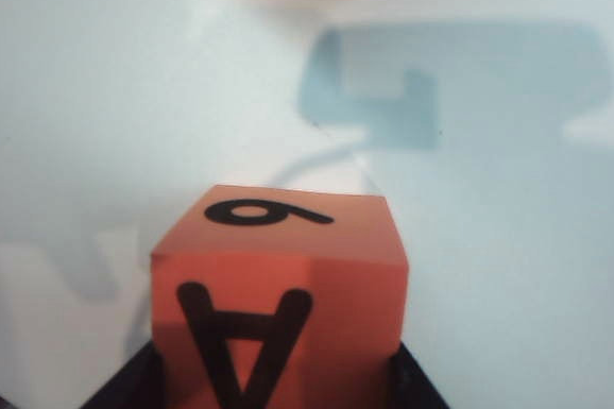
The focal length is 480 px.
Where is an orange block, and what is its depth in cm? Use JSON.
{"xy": [279, 285], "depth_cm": 9.3}
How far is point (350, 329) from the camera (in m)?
0.092
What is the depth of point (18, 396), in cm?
15.8
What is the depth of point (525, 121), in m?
0.136
